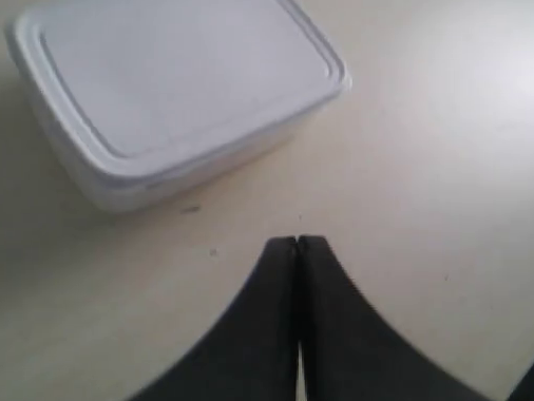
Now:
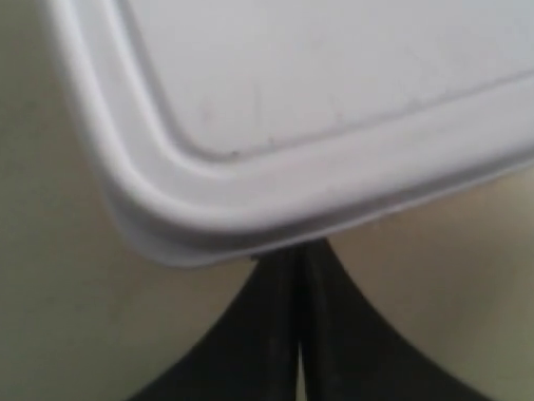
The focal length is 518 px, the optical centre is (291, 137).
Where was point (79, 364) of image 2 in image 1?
[54, 232]
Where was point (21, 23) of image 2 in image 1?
out of view
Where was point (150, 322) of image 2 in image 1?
[84, 210]
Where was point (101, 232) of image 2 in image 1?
[49, 178]
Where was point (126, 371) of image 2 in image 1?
[77, 230]
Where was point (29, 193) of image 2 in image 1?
[7, 167]
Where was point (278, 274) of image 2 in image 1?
on the gripper
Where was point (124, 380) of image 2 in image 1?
[77, 234]
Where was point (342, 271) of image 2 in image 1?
on the gripper
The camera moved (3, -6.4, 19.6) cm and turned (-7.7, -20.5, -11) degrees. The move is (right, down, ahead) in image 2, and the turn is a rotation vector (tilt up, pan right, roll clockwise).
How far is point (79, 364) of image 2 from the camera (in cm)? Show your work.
In image 1: (54, 232)
Lens distortion: small
Corrected for the turn = (54, 232) rotated by (7.7, 20.5, 11) degrees = (249, 130)
Parallax in y = 130 − 364 = -234 px
Pixels from centre = 130 − 137 = -7 px
Depth = (focal length × move down − pixels from centre × move ahead) ÷ parallax = (518 × (-6.4) − (-7) × 19.6) ÷ (-234) = (-3315.2 − (-137.2)) ÷ (-234) = -3178 ÷ (-234) = 13.6 cm
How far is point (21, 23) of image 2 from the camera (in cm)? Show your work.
In image 1: out of view, so can't triangulate
Estimated depth ≈ 16.9 cm
